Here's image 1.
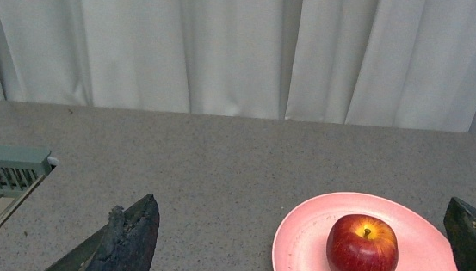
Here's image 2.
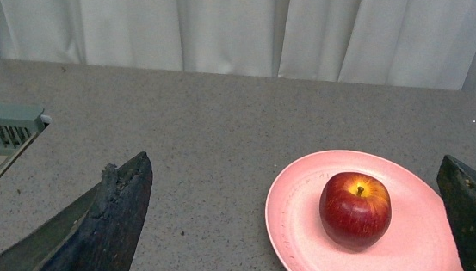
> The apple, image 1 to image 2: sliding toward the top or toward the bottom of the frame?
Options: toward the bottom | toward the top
toward the top
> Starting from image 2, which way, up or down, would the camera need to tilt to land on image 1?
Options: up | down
up
